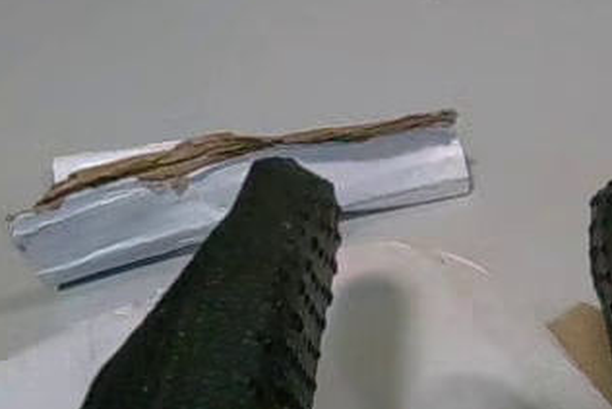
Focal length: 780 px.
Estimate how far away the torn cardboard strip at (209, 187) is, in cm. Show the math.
Real size ≈ 9.8 cm
Opposite edges: (11, 232), (456, 132)
Size in the image = √((456 − 11)² + (232 − 132)²) = 456 px
Depth = focal length × real size / size in the image = 780 × 9.8 / 456 = 16.8 cm
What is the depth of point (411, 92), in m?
0.208
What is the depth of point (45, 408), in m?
0.139
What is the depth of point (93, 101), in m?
0.224
